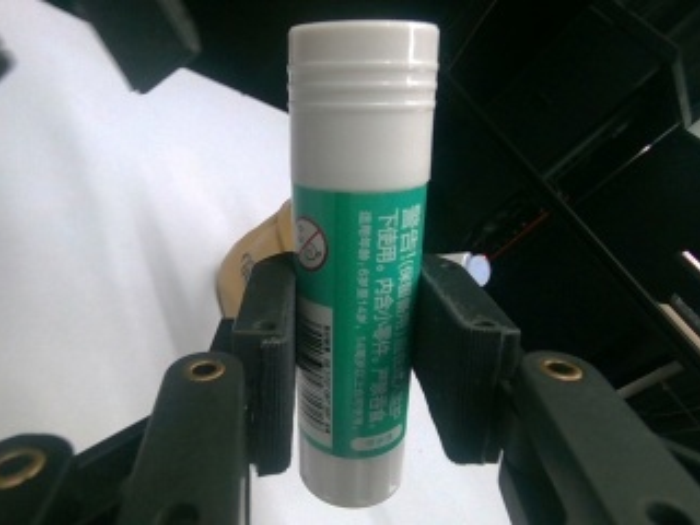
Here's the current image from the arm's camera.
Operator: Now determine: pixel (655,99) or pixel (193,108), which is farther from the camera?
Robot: Pixel (655,99)
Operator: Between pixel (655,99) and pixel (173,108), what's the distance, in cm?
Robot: 173.2 centimeters
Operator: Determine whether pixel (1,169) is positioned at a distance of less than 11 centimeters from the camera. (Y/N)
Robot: N
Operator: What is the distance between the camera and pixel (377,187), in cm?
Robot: 7.8 centimeters
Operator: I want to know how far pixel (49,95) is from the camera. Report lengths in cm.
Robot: 26.2 centimeters
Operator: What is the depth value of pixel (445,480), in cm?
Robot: 29.2 centimeters
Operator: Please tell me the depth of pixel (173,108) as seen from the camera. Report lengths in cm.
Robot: 35.7 centimeters
